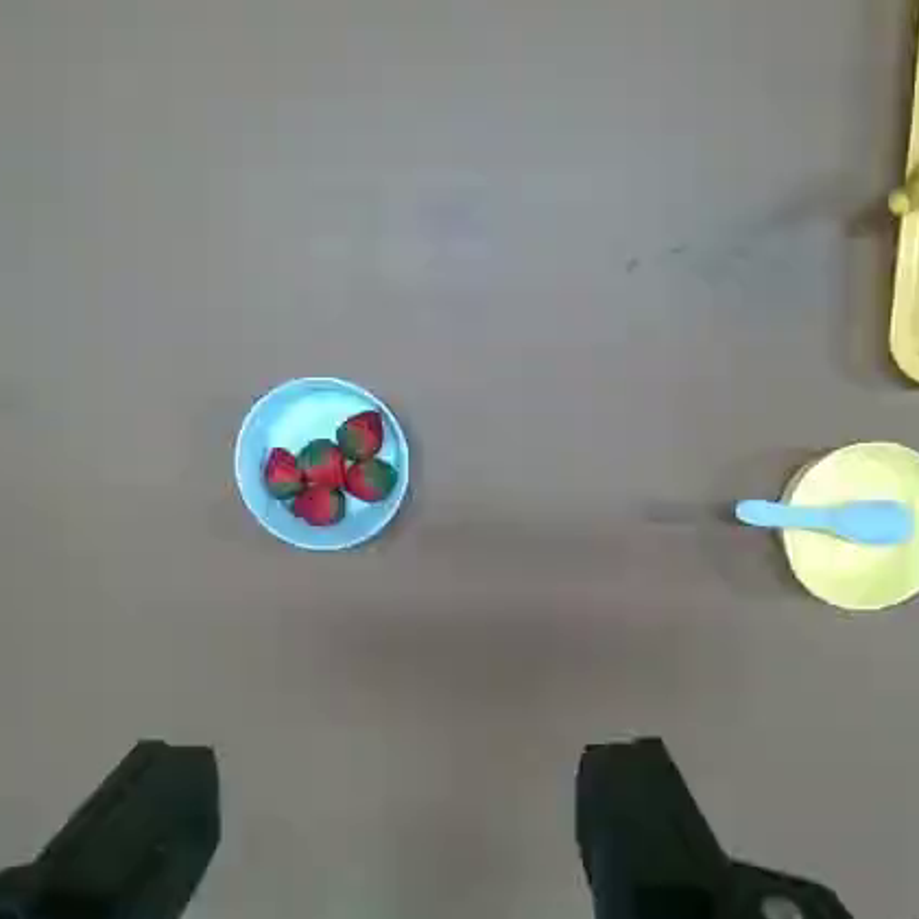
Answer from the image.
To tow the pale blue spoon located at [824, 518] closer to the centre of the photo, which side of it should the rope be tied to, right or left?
left
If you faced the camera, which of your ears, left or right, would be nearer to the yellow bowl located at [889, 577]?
left
